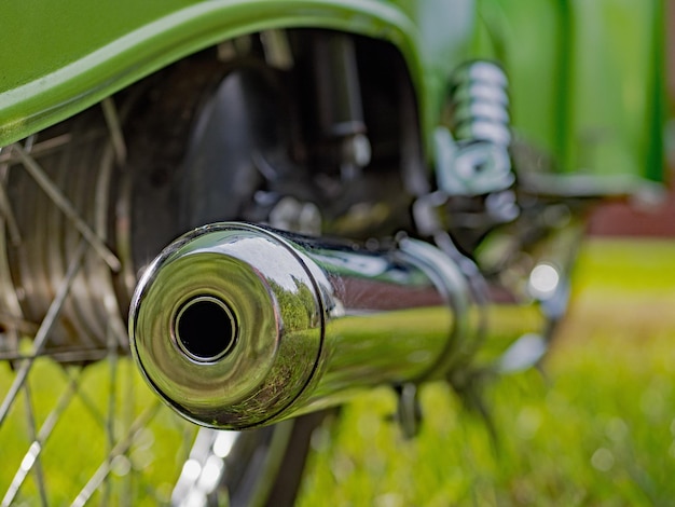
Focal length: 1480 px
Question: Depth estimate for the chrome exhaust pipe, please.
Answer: 20.8in.

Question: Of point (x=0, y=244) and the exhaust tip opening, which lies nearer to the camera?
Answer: The exhaust tip opening.

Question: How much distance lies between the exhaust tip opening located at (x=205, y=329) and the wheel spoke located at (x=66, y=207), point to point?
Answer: 5.9in.

